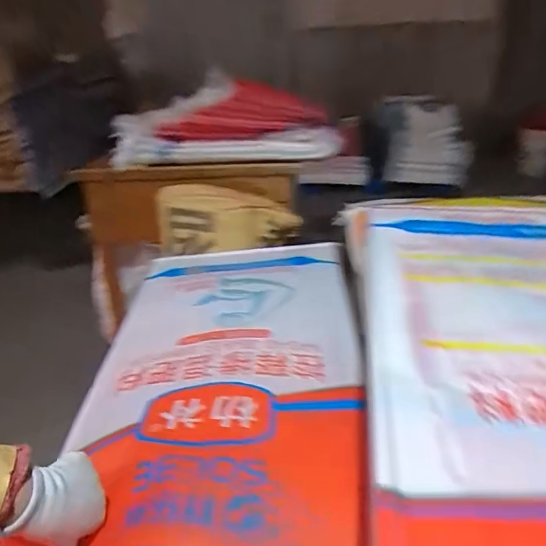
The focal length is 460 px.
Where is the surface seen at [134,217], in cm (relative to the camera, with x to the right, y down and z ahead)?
(-31.4, -12.5, 103.2)

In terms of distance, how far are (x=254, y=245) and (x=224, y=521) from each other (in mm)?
718

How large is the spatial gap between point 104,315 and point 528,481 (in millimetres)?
1217

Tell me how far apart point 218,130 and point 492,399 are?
895 millimetres

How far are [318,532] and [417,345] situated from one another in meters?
0.23

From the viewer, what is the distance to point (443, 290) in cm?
63.0

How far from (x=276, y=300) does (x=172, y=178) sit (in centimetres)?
46.1

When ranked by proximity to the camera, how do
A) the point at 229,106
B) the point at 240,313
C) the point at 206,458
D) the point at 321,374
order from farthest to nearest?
the point at 229,106
the point at 240,313
the point at 321,374
the point at 206,458

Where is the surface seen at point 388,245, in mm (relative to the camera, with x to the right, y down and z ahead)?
(194, -46, 768)

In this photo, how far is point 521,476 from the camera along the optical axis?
37.6cm

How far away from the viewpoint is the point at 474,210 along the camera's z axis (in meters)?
0.88

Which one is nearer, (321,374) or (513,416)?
(513,416)

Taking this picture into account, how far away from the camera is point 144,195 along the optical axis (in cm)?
107.0

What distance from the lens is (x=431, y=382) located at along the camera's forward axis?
1.529 ft

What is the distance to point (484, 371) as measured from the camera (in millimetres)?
478

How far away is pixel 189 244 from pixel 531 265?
29.31 inches

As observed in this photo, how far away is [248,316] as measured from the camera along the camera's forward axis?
0.80 m

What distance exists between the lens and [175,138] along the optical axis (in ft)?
3.78

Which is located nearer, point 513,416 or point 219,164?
point 513,416

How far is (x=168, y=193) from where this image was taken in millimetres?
1091

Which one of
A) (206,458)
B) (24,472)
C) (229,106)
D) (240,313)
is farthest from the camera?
(229,106)

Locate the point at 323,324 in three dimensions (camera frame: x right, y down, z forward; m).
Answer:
(0.086, 0.088, 0.778)

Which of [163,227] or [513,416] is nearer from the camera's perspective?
[513,416]
